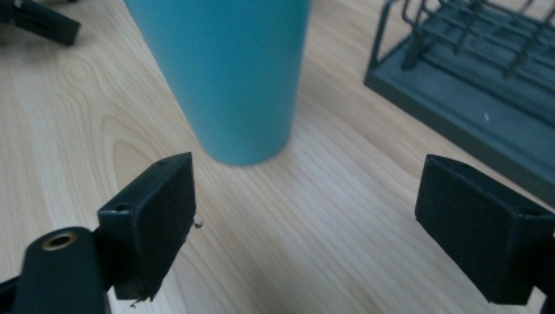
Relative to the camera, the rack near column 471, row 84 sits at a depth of 18 centimeters.
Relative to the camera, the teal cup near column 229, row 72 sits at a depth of 11 centimeters.
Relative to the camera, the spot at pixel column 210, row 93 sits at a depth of 12 centimeters.
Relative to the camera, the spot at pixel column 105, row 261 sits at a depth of 6 centimeters.
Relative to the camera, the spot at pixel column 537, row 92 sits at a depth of 16 centimeters.
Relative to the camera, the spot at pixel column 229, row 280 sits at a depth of 13 centimeters.
